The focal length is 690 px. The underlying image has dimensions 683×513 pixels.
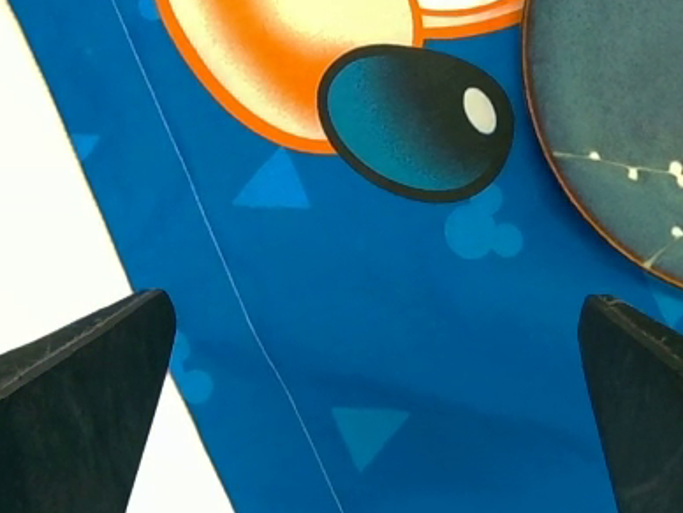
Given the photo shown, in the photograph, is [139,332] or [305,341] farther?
[305,341]

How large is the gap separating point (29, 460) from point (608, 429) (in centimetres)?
9.7

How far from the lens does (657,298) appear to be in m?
0.297

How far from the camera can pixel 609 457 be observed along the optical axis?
0.127 metres

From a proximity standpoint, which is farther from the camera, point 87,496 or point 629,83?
point 629,83

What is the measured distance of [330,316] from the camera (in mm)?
312

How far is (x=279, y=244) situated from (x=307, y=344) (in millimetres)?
47

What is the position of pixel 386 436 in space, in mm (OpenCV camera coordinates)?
(21, 80, 311)

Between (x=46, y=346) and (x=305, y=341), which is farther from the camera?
(x=305, y=341)

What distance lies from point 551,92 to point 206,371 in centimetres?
19.5

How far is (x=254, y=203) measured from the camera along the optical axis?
0.314 m

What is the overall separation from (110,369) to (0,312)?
9.34 inches

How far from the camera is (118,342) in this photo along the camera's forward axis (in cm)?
12.7

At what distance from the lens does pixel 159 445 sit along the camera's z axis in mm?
322

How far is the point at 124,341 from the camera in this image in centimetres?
12.9

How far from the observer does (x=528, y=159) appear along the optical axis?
0.302 meters

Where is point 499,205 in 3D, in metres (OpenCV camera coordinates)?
(0.071, -0.023, 0.304)

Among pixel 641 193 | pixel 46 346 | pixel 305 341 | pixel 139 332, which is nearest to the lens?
pixel 46 346

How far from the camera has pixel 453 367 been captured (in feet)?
1.006

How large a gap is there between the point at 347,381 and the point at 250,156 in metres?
0.110

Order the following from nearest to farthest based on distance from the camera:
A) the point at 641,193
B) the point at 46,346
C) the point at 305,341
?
the point at 46,346 < the point at 641,193 < the point at 305,341

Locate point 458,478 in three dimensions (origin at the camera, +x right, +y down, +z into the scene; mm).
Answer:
(53, 99, 308)

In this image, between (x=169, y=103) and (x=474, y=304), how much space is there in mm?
165
